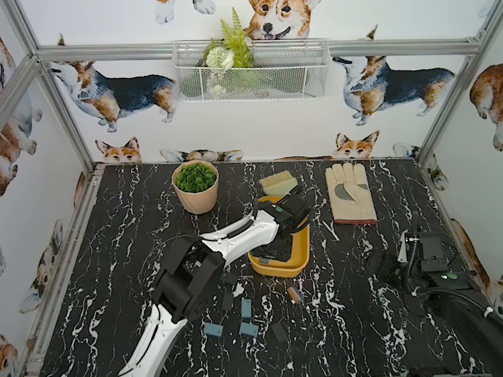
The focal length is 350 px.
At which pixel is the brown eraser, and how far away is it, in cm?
(293, 293), 92.4 cm
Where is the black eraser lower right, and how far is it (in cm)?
(278, 331), 86.4 cm
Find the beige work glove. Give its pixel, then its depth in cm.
(348, 183), 116.0 cm
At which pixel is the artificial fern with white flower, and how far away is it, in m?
(235, 50), 0.834 m
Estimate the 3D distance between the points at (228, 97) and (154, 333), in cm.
60.3
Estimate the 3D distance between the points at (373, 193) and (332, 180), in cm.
13.8
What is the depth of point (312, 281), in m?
0.950
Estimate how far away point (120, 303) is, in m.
0.916
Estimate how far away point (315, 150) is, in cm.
126.1
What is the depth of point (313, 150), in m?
1.255
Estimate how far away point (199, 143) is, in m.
1.225
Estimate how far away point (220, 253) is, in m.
0.585
